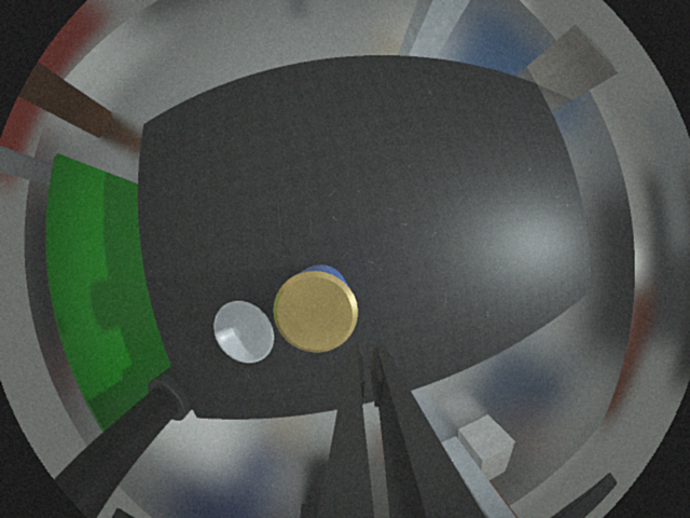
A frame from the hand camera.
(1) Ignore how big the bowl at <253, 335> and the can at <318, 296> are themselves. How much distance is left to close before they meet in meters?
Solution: 0.040
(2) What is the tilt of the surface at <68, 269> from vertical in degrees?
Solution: 0
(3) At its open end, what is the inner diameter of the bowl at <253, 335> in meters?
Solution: 0.080
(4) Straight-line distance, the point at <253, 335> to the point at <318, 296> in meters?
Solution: 0.172
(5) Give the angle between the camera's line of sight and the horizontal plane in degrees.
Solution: 86
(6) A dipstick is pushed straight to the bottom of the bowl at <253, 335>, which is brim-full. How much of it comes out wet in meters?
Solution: 0.020
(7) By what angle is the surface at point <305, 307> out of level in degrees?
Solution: 0
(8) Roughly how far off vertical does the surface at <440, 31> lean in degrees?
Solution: 0
